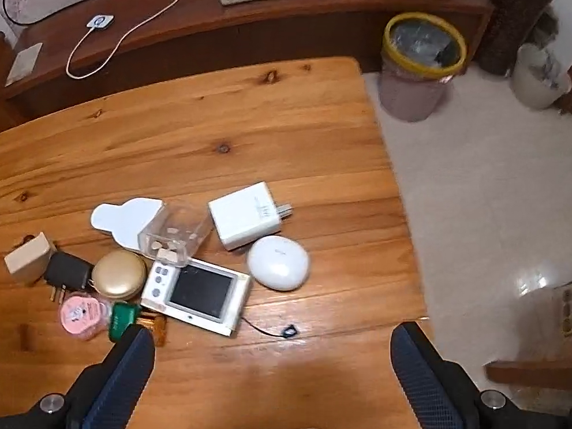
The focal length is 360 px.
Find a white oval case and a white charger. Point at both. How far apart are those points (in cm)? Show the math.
White oval case: pixel (279, 261), depth ≈ 30.1 cm
White charger: pixel (246, 215), depth ≈ 31.0 cm
Difference in the image plane ≈ 4.9 cm
Depth difference = 31.0 - 30.1 = 0.9 cm
Distance = √(difference in the image plane² + depth difference²) = √(4.9² + 0.9²) = 5.0 cm
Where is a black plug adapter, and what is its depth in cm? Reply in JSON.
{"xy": [68, 273], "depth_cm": 30.6}
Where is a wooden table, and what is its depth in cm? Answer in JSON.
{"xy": [165, 125], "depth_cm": 38.4}
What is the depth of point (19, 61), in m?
0.905
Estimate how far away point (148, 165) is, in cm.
36.7
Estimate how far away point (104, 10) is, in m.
0.932
